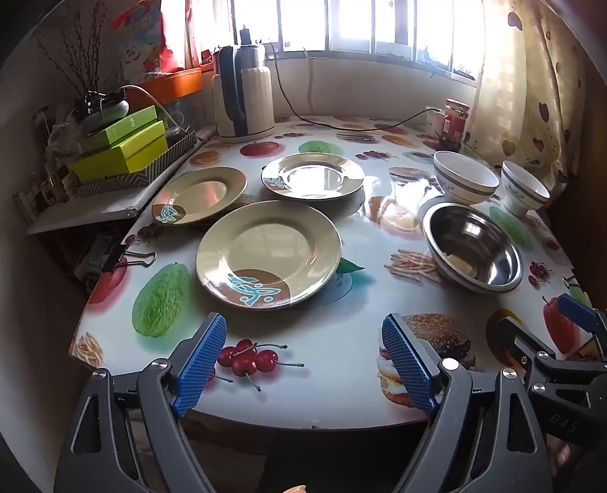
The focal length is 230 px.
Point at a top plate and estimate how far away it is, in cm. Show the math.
Pixel: (308, 175)
Endpoints: (261, 176), (364, 176)
Size in the image = 364 − 261 = 103 px
True size ≈ 14.7 cm
Depth = focal length × true size ÷ size in the image = 230 × 14.7 ÷ 103 = 32.8 cm
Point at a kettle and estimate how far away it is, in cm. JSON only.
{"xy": [241, 65], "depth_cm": 35.8}
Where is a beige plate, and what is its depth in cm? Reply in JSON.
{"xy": [266, 255], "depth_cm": 23.5}
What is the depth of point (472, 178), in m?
0.288
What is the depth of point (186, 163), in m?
0.422
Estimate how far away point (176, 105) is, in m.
0.476
